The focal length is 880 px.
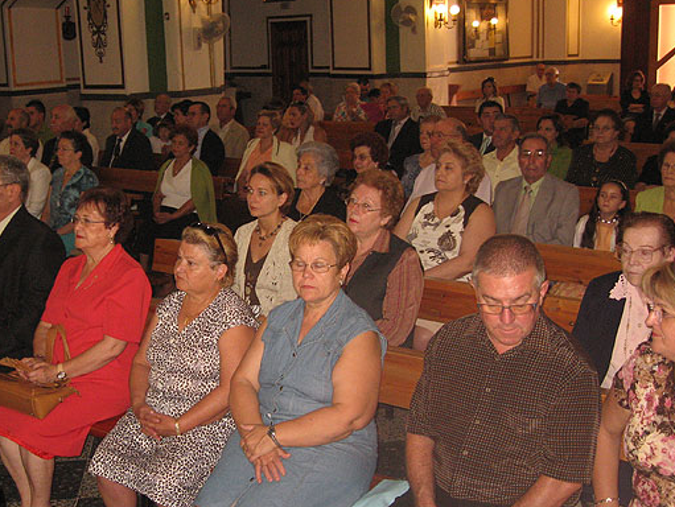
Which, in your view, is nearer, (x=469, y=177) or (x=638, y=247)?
(x=638, y=247)

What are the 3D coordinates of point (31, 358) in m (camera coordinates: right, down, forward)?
(-1.25, 0.43, 3.54)

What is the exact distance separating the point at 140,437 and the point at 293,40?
14.5 meters

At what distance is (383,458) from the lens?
4053mm

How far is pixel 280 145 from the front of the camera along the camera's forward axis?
7.24 m

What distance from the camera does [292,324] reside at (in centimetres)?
292

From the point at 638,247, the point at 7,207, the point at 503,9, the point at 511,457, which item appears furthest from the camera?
the point at 503,9

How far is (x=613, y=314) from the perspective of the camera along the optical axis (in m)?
3.13

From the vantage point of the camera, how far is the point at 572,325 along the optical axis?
3.62 meters

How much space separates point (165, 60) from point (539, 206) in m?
7.69

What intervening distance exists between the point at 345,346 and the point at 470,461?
0.52 meters

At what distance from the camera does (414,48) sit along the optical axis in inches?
603

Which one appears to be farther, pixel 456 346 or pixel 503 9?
pixel 503 9

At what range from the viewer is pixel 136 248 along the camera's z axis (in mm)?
7123

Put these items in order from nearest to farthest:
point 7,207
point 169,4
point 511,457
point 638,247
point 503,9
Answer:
point 511,457 < point 638,247 < point 7,207 < point 169,4 < point 503,9

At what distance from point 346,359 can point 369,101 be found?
424 inches

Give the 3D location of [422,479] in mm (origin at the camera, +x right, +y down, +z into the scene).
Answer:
(254, 680, 2639)

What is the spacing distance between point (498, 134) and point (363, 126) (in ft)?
15.0

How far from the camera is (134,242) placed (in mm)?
7026

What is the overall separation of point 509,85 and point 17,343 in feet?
58.1

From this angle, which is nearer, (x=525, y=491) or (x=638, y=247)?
(x=525, y=491)

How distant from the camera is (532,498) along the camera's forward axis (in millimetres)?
2459

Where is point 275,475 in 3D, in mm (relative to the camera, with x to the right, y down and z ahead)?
(-193, 693, 2718)
